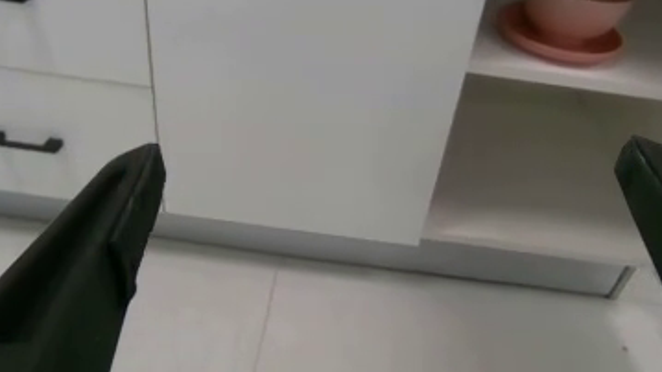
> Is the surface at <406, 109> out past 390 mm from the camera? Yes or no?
yes
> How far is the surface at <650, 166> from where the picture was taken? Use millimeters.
roughly 115 mm
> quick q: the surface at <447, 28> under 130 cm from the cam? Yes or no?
yes
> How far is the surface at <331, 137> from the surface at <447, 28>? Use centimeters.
roughly 20.4 cm
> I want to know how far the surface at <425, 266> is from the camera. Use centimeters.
roughly 98.9 cm
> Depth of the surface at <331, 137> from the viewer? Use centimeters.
roughly 79.4 cm
